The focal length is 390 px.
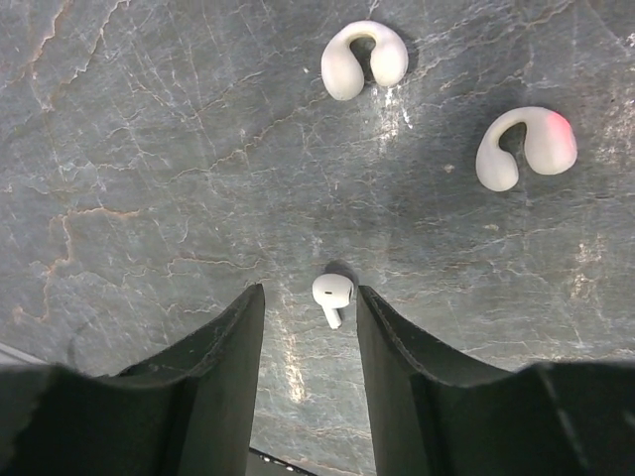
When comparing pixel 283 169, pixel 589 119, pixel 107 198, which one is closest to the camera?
pixel 589 119

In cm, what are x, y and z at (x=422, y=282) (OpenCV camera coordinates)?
(4.4, 1.8, 16.0)

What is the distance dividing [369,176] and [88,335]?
285mm

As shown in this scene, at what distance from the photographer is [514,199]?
0.131 meters

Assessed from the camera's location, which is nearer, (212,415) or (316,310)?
(212,415)

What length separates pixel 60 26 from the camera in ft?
0.602

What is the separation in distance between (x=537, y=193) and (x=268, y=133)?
0.103m

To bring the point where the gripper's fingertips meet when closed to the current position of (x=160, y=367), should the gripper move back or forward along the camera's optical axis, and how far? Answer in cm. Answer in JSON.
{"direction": "back", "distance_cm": 7.5}

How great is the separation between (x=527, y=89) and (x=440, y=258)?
0.066m

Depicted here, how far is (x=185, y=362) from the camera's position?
3.06 inches

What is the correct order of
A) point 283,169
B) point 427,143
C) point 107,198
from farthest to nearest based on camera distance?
point 107,198
point 283,169
point 427,143

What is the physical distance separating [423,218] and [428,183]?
14 mm

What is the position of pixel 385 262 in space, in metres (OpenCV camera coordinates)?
(0.029, 0.010, 0.164)

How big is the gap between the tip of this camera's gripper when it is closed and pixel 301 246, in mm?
35

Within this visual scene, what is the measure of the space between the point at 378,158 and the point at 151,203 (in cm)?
13.2

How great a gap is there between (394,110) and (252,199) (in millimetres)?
77

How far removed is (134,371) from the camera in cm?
7.1

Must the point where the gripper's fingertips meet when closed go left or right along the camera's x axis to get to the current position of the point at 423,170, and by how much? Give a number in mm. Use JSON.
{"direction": "right", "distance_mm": 41}

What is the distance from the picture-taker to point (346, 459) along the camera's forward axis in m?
0.238

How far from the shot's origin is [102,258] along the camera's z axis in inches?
10.11

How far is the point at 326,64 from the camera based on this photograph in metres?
0.126

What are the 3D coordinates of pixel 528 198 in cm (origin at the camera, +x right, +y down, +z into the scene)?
(7.1, -1.3, 12.9)

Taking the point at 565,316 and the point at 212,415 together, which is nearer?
the point at 212,415

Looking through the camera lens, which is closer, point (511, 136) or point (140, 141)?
point (511, 136)

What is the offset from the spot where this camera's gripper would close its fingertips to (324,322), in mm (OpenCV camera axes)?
(7, 21, 45)

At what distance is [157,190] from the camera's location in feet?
0.671

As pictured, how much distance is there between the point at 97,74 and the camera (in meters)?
0.187
